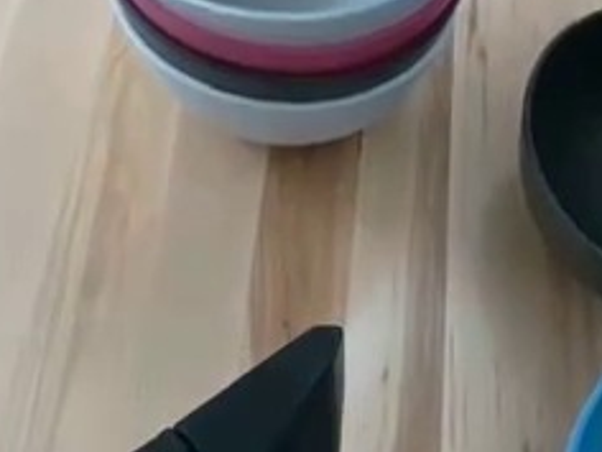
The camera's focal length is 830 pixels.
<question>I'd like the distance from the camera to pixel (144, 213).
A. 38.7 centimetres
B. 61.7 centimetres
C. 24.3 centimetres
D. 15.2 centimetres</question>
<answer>A</answer>
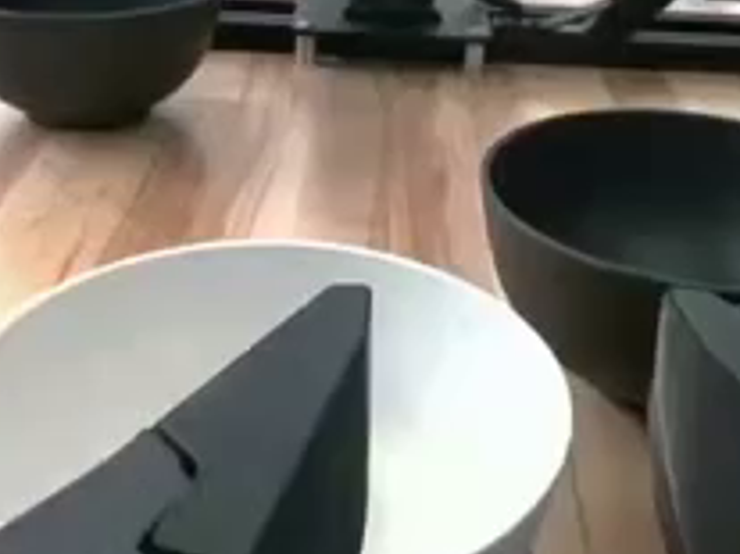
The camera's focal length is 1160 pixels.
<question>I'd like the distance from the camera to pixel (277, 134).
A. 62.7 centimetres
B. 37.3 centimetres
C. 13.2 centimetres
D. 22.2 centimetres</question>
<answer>A</answer>
